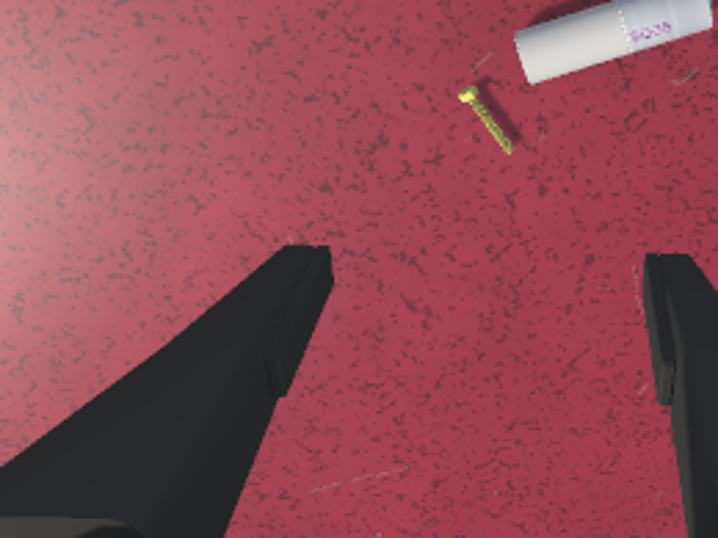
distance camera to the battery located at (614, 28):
18cm.
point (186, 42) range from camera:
22cm.
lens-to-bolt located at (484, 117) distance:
21cm.
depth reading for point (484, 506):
31cm.
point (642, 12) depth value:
18cm.
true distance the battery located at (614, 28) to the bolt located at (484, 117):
5cm.
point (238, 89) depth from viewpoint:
22cm.
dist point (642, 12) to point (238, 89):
11cm.
